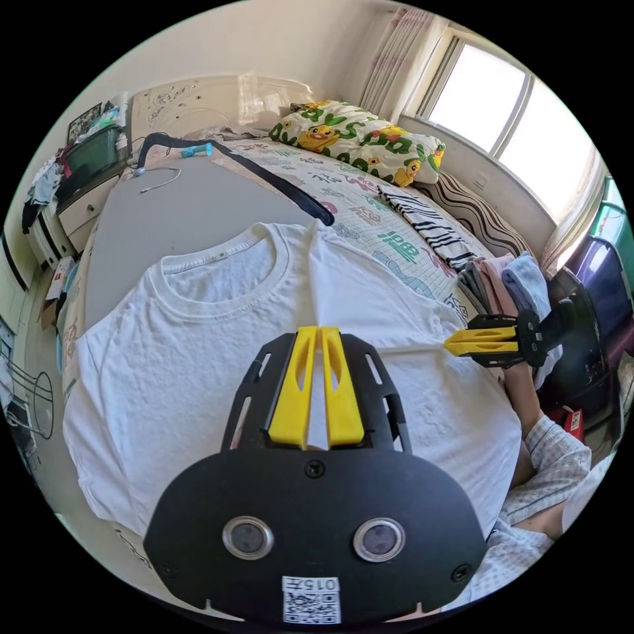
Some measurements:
Which is nearer to the camera, would you say: pixel <319, 275> or pixel <341, 426>?
Pixel <341, 426>
I want to know how far pixel <163, 242> is from pixel <319, 275>. Answer in centimeters. Roughly is fine.
31 cm
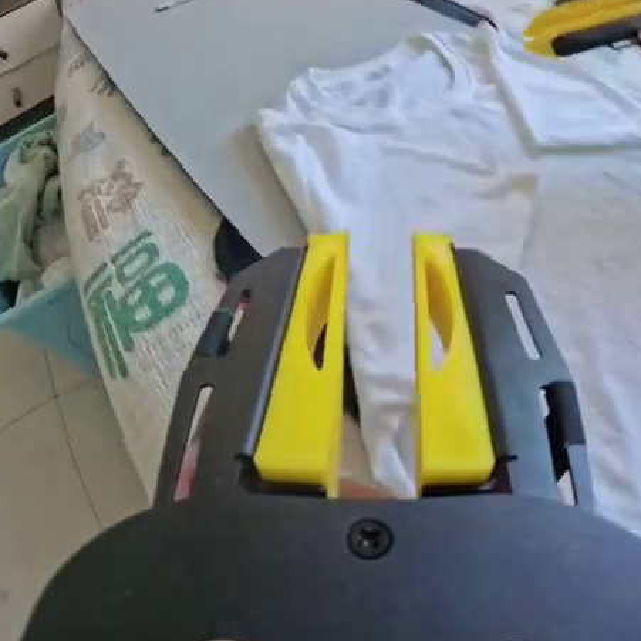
Which is nearer to the camera, would you say: pixel <280, 40> or pixel <284, 90>?
Pixel <284, 90>
I want to know how far pixel <280, 40> is from pixel <284, 90>. Answer in centimeters. Roughly is fine.
15 cm
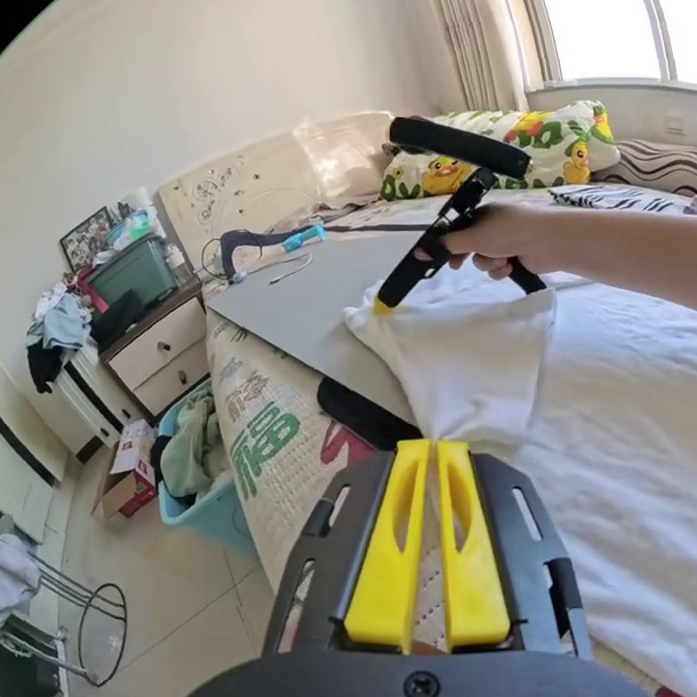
Which is nearer to the camera, would you say: pixel <298, 197> or pixel <343, 266>?
Pixel <343, 266>
I want to know how far pixel <682, 489> is from pixel <176, 550>. Answer in centimeters. Roughly is fine.
137 cm
